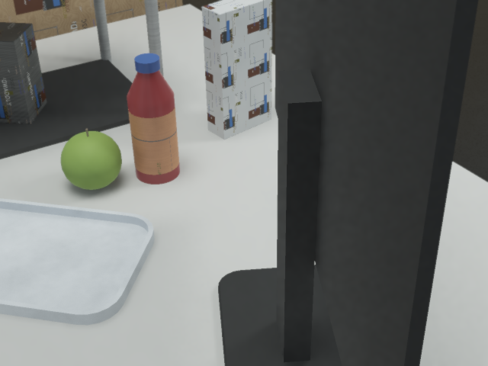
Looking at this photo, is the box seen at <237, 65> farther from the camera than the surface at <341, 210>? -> yep
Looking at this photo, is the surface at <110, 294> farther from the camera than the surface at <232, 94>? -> nope
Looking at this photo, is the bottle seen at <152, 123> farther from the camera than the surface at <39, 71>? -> nope
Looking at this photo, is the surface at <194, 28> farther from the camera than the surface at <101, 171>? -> yep
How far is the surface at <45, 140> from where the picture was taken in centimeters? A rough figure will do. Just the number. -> 105
